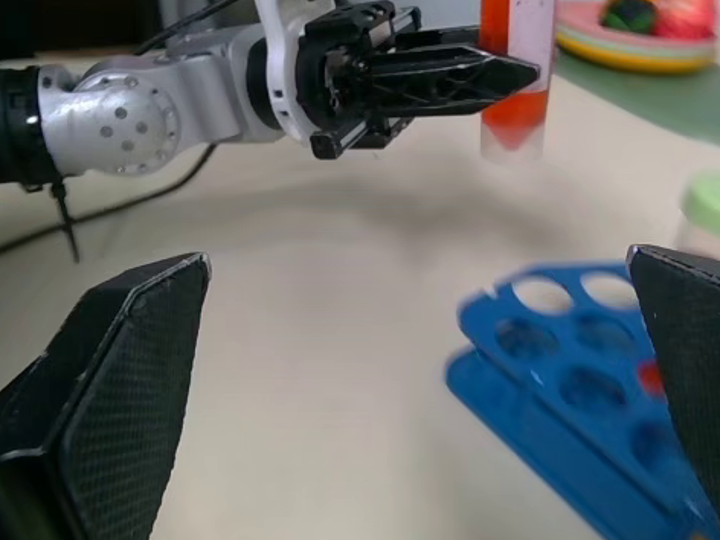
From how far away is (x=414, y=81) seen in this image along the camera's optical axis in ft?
0.96

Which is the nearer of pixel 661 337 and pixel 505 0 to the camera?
pixel 661 337

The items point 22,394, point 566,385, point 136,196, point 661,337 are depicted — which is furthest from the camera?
point 136,196

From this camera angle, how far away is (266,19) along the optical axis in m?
0.29

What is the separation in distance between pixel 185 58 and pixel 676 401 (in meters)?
0.30

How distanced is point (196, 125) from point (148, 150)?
2.9 centimetres

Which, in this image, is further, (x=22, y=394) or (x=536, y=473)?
(x=536, y=473)

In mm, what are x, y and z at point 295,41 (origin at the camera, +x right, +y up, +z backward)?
(-33, 114, -294)

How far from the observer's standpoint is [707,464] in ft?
0.27

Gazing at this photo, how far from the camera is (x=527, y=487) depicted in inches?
10.51

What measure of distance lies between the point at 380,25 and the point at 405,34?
0.079ft

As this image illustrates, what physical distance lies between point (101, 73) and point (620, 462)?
308 millimetres

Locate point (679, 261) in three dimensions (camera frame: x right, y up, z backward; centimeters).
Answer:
(4.7, 0.1, -8.9)

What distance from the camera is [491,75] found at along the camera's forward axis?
0.28 metres

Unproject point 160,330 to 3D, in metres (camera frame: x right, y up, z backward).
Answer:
(-0.027, -0.008, -0.081)

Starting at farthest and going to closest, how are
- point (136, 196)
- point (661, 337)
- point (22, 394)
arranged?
point (136, 196) > point (661, 337) > point (22, 394)

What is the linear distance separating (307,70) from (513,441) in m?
0.20

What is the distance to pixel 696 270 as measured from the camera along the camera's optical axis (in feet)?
0.28

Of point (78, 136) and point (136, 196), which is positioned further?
point (136, 196)

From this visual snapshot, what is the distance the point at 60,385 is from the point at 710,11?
0.94m

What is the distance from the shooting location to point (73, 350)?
67 mm

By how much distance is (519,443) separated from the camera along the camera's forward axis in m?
0.28

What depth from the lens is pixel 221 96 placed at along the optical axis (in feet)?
1.08
